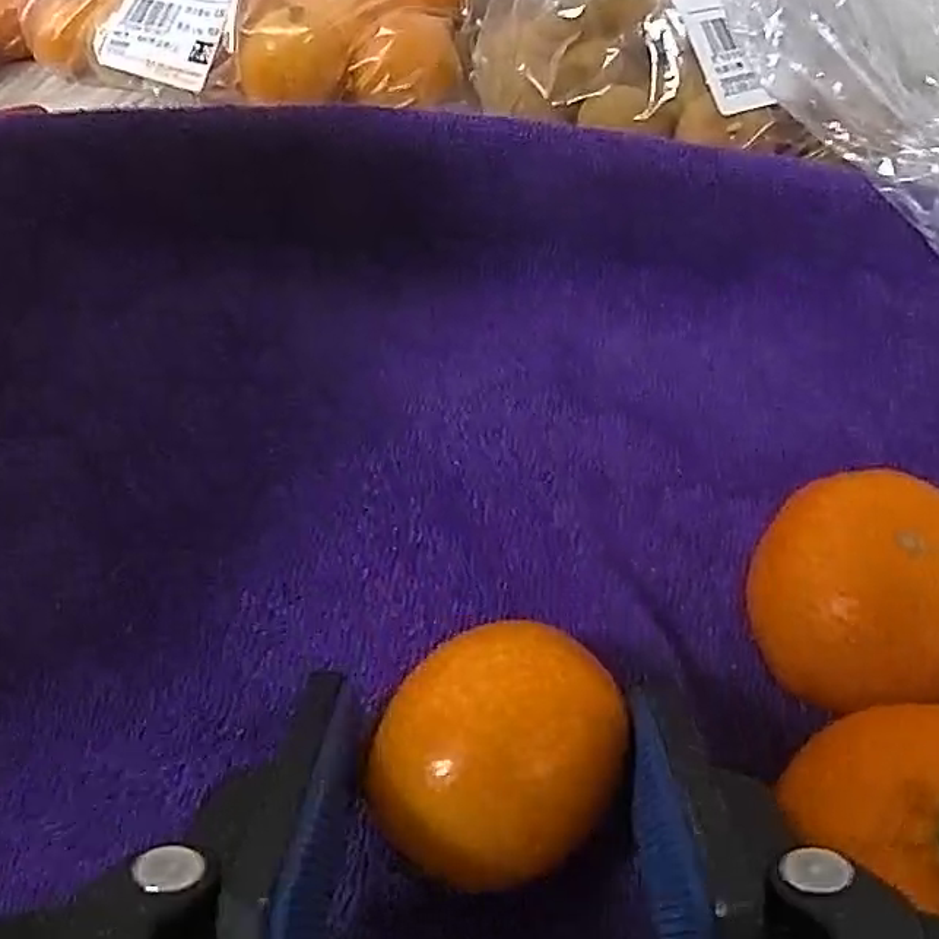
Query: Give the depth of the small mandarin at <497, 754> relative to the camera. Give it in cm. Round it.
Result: 10 centimeters
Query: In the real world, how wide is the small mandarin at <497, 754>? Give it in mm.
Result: 35 millimeters
